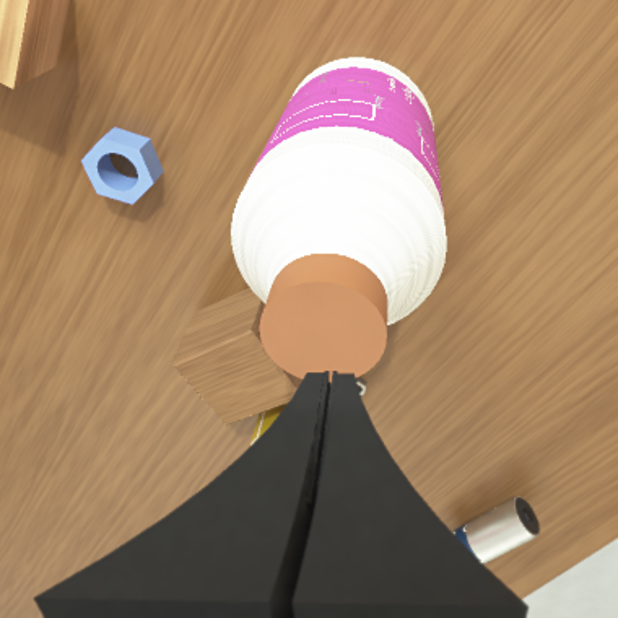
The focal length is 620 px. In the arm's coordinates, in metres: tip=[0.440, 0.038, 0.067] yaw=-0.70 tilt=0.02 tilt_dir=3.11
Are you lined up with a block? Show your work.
Block: at (15, 34)
Spot straight below the gripper: (345, 310)
Gap right in the picture: about -0.119 m
Gap up in the picture: about 0.037 m
Picture right, in the arm's axes = (cos(yaw), sin(yaw)) = (cos(-0.70), sin(-0.70)) = (0.765, -0.644)
Picture up, in the arm's axes = (-sin(yaw), cos(yaw)) = (0.644, 0.765)
Move = gap right * picture right + gap up * picture up = -0.119 * (0.765, -0.644) + 0.037 * (0.644, 0.765) = (-0.067, 0.105) m
Target = tip + move = (0.440, 0.038) + (-0.067, 0.105) = (0.373, 0.143) m
Distance to move = sqrt((-0.067)^2 + 0.105^2) = 0.125 m
Lined up (within 0.02 m)? 0.125 >= 0.02, so no
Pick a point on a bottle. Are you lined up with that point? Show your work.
Bottle: at (342, 218)
Spot straight below the gripper: (345, 310)
Gap right in the picture: about -0.003 m
Gap up in the picture: about 0.012 m
Picture right, in the arm's axes = (cos(yaw), sin(yaw)) = (cos(-0.70), sin(-0.70)) = (0.765, -0.644)
Picture up, in the arm's axes = (-sin(yaw), cos(yaw)) = (0.644, 0.765)
Move = gap right * picture right + gap up * picture up = -0.003 * (0.765, -0.644) + 0.012 * (0.644, 0.765) = (0.005, 0.011) m
Target = tip + move = (0.440, 0.038) + (0.005, 0.011) = (0.445, 0.049) m
Distance to move = sqrt(0.005^2 + 0.011^2) = 0.012 m
Lined up (within 0.02 m)? 0.012 < 0.02, so yes
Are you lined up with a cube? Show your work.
Cube: at (233, 360)
Spot straight below the gripper: (345, 310)
Gap right in the picture: about -0.060 m
Gap up in the picture: about -0.095 m
Picture right, in the arm's axes = (cos(yaw), sin(yaw)) = (cos(-0.70), sin(-0.70)) = (0.765, -0.644)
Picture up, in the arm's axes = (-sin(yaw), cos(yaw)) = (0.644, 0.765)
Move = gap right * picture right + gap up * picture up = -0.060 * (0.765, -0.644) + (-0.095) * (0.644, 0.765) = (-0.107, -0.034) m
Target = tip + move = (0.440, 0.038) + (-0.107, -0.034) = (0.333, 0.004) m
Distance to move = sqrt((-0.107)^2 + (-0.034)^2) = 0.112 m
Lined up (within 0.02 m)? 0.112 >= 0.02, so no
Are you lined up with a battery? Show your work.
Battery: at (500, 529)
Spot straight below the gripper: (345, 310)
Gap right in the picture: about 0.078 m
Gap up in the picture: about -0.240 m
Picture right, in the arm's axes = (cos(yaw), sin(yaw)) = (cos(-0.70), sin(-0.70)) = (0.765, -0.644)
Picture up, in the arm's axes = (-sin(yaw), cos(yaw)) = (0.644, 0.765)
Move = gap right * picture right + gap up * picture up = 0.078 * (0.765, -0.644) + (-0.240) * (0.644, 0.765) = (-0.095, -0.234) m
Target = tip + move = (0.440, 0.038) + (-0.095, -0.234) = (0.345, -0.196) m
Distance to move = sqrt((-0.095)^2 + (-0.234)^2) = 0.253 m
Lined up (within 0.02 m)? 0.253 >= 0.02, so no
